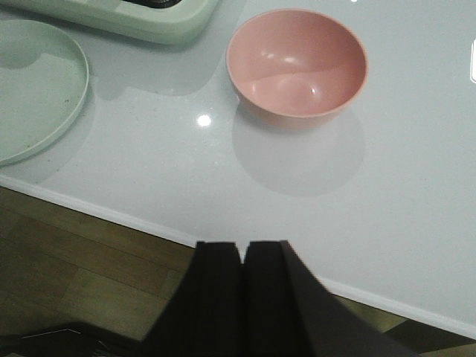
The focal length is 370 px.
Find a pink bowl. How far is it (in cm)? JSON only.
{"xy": [296, 62], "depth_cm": 39.2}
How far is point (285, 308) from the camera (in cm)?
8.3
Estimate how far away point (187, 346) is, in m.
0.07
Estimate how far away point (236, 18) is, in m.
0.46
